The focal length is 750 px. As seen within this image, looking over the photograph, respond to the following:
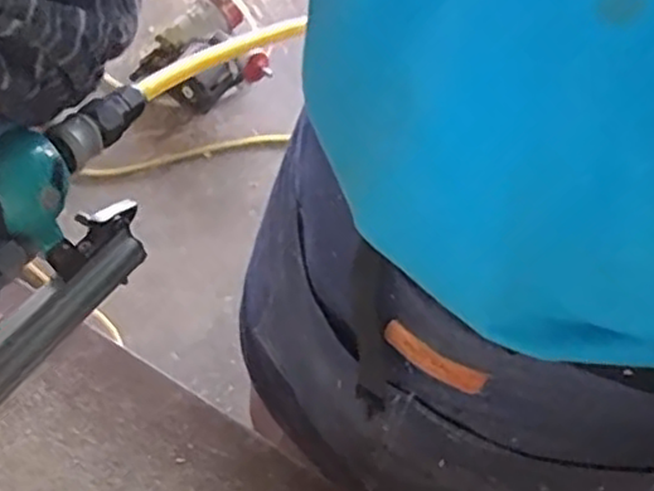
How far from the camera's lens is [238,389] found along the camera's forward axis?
1.392 m

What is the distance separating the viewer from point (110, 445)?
0.522 meters

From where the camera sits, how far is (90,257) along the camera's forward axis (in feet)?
1.372

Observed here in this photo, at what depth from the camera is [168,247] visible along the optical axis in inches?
65.44

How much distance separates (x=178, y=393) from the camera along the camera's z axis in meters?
0.557

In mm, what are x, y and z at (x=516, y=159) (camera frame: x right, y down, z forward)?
(69, -30, 303)

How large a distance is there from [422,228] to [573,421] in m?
0.156

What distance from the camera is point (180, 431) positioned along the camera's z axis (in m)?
0.537

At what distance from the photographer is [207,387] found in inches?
55.29

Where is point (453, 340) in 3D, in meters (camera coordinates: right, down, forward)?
(0.064, 0.052, 0.401)

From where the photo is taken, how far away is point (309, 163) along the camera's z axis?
499 millimetres

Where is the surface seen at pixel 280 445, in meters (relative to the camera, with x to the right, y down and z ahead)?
(-0.055, 0.229, 0.826)

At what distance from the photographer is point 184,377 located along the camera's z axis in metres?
1.425
